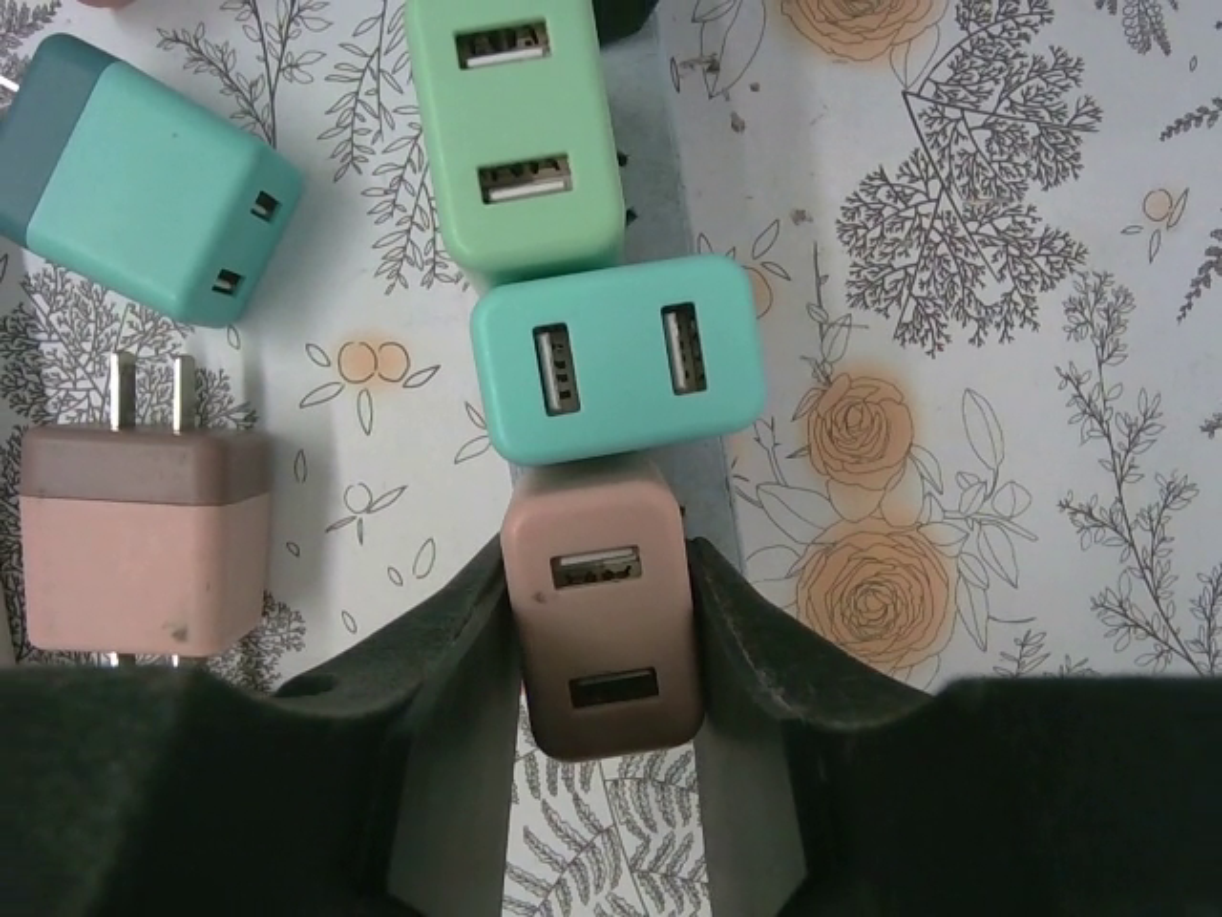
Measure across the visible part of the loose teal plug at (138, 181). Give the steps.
Actual size ≈ 4.0 cm
Edge pixels: (90, 279), (182, 94)
Size in pixels = sqrt((182 - 90)^2 + (279 - 94)^2) = 207 px
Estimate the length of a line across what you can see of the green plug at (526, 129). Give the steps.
Actual size ≈ 2.5 cm
Edge pixels: (426, 146), (609, 116)
Size in pixels = sqrt((609 - 426)^2 + (146 - 116)^2) = 185 px
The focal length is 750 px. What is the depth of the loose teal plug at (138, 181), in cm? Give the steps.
Distance = focal length * actual size / size in pixels = 750 * 4.0 / 207 = 14.5 cm
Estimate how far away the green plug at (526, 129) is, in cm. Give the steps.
Distance = focal length * actual size / size in pixels = 750 * 2.5 / 185 = 10.1 cm
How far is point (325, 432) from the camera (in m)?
0.174
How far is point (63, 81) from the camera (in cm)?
14.1
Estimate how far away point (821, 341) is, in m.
0.178
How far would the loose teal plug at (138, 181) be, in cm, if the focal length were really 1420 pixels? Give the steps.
Distance = focal length * actual size / size in pixels = 1420 * 4.0 / 207 = 27.4 cm
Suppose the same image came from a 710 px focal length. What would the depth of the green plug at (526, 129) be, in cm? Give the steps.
Distance = focal length * actual size / size in pixels = 710 * 2.5 / 185 = 9.6 cm
